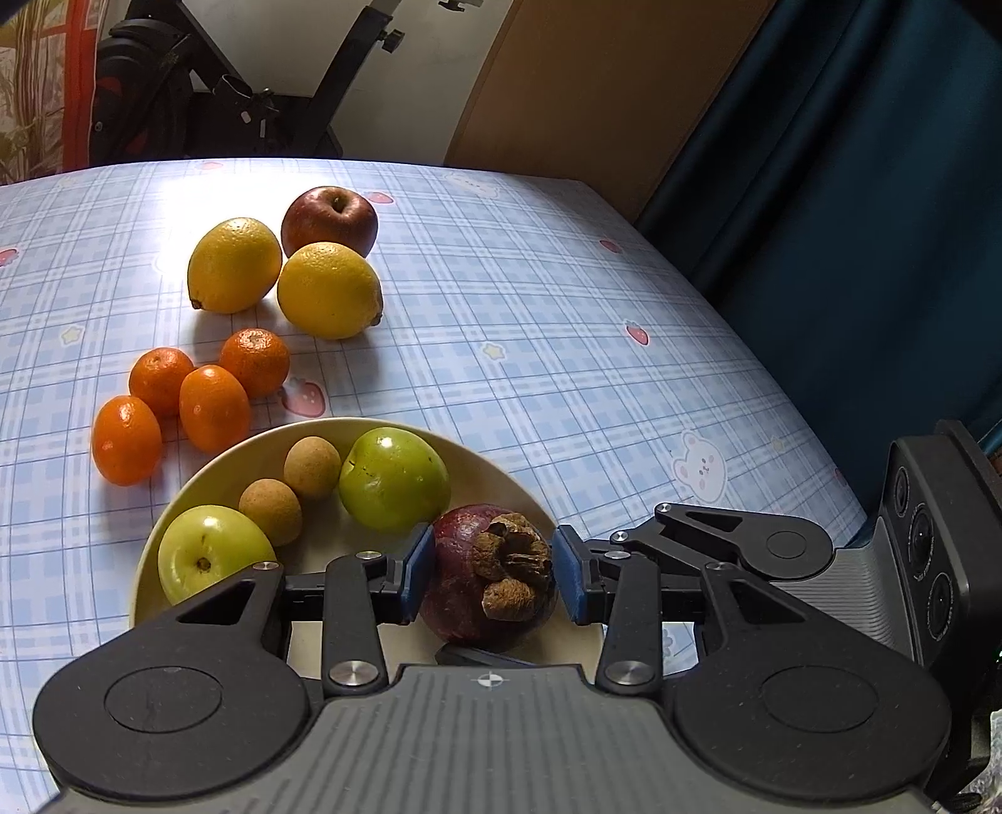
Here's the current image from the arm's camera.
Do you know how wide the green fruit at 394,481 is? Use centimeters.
4.7 cm
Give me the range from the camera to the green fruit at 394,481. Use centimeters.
18.5 cm
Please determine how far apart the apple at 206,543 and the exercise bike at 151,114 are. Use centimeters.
116.1 cm
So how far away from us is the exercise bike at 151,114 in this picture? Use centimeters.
68.3 cm
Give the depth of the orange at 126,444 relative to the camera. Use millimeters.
158 mm
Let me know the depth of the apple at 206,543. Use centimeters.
13.8 cm
